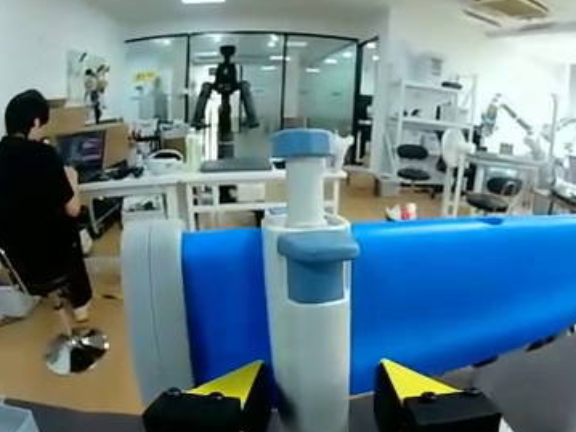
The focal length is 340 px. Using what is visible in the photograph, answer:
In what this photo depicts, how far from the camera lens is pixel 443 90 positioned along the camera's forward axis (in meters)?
4.052

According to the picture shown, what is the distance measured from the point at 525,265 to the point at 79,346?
5.930 ft

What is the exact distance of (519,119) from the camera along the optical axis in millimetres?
2123

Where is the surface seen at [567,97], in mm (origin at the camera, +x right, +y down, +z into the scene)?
(4881, -2251, 4285)

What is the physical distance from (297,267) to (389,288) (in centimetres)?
5.5

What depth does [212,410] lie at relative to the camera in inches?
2.90

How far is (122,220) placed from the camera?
293.1 centimetres

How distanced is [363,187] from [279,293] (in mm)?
4116

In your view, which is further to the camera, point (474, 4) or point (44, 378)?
point (474, 4)

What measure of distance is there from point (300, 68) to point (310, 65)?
173mm

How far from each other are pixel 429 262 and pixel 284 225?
0.213 ft

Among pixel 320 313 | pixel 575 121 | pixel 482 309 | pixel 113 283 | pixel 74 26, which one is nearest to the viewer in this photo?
pixel 320 313

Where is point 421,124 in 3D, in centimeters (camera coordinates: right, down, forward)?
(175.3, -124.7, 419.9)

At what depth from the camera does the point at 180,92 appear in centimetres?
522.0

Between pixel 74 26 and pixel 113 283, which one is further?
pixel 74 26

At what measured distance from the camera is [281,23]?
16.499ft

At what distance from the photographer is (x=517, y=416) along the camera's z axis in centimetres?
28.2

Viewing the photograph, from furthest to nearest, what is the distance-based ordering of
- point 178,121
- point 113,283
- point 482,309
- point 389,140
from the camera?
1. point 178,121
2. point 389,140
3. point 113,283
4. point 482,309

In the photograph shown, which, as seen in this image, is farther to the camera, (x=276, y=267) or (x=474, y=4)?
(x=474, y=4)

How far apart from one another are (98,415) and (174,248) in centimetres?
34.3

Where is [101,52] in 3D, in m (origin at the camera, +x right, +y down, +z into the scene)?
(-2.689, -2.346, 3.926)

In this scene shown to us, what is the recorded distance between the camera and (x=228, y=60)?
108.77 inches

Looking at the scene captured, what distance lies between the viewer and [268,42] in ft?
17.015
